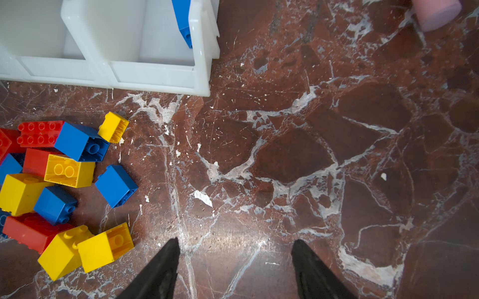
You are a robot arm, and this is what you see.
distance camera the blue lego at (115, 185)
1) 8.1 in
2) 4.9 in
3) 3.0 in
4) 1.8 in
1
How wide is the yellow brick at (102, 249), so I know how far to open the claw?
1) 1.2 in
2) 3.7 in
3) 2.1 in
1
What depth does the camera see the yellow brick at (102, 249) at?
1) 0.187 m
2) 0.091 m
1
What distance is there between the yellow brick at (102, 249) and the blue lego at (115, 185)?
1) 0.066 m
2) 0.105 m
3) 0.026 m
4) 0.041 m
1
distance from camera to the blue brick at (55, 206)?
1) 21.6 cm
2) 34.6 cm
1
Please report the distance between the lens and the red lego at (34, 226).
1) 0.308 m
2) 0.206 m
2
